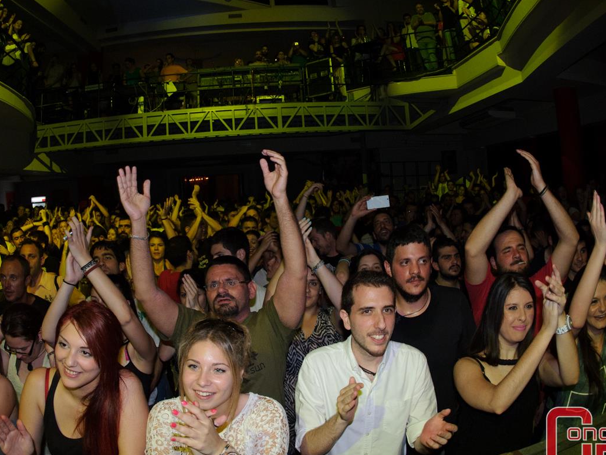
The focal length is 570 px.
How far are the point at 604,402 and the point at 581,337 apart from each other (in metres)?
0.32

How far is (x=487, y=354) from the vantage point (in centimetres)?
246

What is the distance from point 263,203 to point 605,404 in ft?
39.4

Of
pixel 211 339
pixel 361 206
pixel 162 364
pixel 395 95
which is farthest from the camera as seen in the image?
pixel 395 95

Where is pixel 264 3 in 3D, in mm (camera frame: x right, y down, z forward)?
(-1571, -9064, 22723)

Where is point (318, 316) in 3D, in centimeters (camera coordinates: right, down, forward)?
(8, 49, 320)

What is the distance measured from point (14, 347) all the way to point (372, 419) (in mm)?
1772

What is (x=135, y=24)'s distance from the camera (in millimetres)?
22055

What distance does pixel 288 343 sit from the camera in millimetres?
2690

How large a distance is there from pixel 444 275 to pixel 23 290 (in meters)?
2.94

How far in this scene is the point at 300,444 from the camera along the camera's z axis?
217cm

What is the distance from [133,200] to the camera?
276 centimetres

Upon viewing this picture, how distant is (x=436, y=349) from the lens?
2.71 metres

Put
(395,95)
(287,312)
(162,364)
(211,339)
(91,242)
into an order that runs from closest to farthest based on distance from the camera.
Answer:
(211,339) → (287,312) → (162,364) → (91,242) → (395,95)

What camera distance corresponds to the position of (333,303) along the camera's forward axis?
3.34 meters

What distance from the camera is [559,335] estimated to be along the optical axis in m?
2.44

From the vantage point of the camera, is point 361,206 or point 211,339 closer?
point 211,339

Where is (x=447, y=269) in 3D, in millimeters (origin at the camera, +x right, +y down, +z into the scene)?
(919, 263, 3772)

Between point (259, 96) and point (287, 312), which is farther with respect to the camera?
point (259, 96)

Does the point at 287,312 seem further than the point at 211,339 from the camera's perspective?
Yes

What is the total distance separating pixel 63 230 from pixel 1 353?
3487 mm

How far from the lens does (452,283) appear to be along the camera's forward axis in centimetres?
387

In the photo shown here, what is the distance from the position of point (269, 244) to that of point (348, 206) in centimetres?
576
